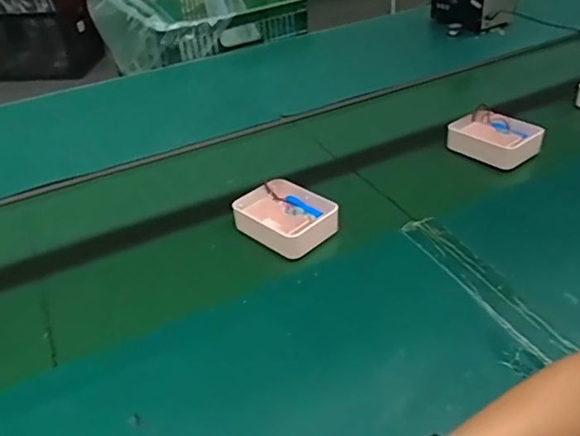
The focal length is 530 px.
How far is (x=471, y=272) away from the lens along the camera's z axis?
0.651 metres

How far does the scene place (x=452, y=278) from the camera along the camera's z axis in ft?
2.116

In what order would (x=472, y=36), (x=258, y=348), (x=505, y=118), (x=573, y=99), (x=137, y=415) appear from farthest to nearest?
(x=472, y=36) → (x=573, y=99) → (x=505, y=118) → (x=258, y=348) → (x=137, y=415)

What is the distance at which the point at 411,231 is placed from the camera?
712 mm

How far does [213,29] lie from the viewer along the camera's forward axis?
4.419ft

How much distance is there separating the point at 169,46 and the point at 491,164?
0.861 meters

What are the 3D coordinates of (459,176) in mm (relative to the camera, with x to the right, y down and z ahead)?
(293, -71, 912)

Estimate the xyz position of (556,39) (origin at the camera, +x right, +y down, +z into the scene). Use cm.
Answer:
(62.4, -41.8, 123.8)

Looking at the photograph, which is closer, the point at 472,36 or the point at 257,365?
the point at 257,365

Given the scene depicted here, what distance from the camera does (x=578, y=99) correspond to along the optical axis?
0.972 metres

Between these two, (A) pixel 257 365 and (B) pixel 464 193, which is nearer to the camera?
(A) pixel 257 365

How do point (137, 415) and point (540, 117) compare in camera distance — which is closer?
point (137, 415)

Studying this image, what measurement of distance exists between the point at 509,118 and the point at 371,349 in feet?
1.682

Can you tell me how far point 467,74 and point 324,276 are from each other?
84.7 cm

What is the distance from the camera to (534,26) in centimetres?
127.1

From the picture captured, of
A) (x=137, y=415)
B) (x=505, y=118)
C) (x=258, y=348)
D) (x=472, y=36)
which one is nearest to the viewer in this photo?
(x=137, y=415)

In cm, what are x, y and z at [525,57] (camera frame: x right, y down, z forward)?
(56.2, -38.2, 125.9)

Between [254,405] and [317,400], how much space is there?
65 mm

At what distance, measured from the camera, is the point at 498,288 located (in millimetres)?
628

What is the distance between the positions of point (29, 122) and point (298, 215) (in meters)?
0.926

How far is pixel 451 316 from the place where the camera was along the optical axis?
595mm

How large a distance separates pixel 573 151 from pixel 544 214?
0.120 meters

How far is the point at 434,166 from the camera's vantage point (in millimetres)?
919
